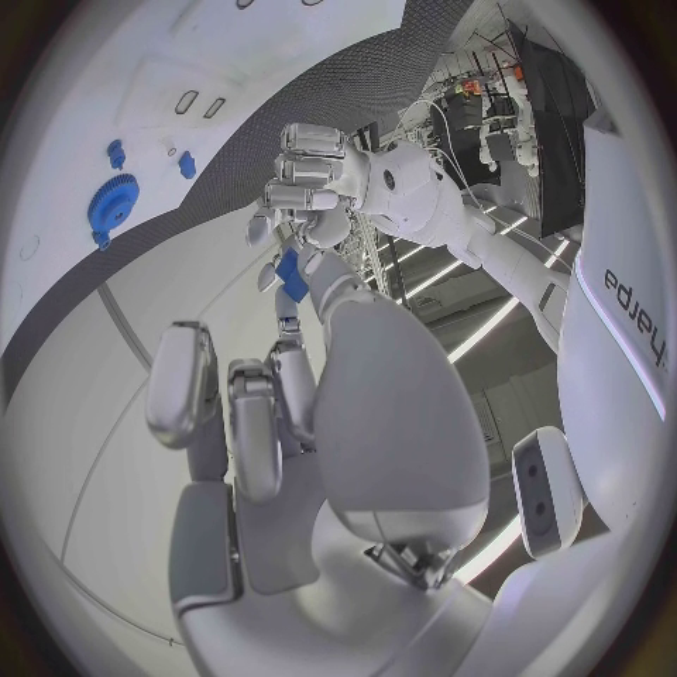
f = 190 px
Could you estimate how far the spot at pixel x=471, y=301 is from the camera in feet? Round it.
10 ft
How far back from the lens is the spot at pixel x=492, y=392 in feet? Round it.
7 ft
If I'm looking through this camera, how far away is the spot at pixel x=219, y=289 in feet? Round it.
3 ft
